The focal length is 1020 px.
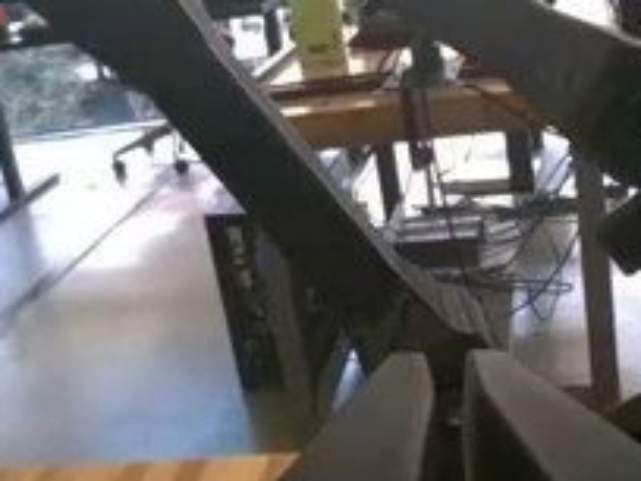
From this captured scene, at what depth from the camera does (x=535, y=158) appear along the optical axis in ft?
10.410

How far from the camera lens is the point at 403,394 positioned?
0.092 metres

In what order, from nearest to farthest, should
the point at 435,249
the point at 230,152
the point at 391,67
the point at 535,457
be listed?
the point at 535,457 < the point at 230,152 < the point at 391,67 < the point at 435,249

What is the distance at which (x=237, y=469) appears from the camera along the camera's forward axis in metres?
0.701

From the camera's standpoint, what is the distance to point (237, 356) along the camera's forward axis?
2.660 metres

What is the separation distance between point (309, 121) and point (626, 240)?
1.324m

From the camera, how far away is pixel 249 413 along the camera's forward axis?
8.290ft

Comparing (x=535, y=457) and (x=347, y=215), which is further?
(x=347, y=215)

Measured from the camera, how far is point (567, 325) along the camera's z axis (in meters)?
2.491

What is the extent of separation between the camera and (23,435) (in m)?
2.655

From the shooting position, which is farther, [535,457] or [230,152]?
[230,152]

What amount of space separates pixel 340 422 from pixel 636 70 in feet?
1.215

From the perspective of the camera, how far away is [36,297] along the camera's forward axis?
11.833 feet

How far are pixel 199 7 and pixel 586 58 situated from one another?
16.6 cm

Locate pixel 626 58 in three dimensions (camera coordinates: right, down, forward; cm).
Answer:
(12.9, -7.7, 42.1)

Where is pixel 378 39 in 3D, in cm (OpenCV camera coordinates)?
(11.4, -39.0, 196.1)

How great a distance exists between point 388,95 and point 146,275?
79.55 inches

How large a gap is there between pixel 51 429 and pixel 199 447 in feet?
1.519

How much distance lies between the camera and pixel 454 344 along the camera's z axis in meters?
0.465

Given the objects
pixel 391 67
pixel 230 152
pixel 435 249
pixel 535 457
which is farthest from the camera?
pixel 435 249

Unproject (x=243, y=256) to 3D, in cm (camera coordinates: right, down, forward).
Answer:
(-18.4, 3.7, 248.7)

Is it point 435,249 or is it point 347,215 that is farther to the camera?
point 435,249

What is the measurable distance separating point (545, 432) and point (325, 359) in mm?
2175
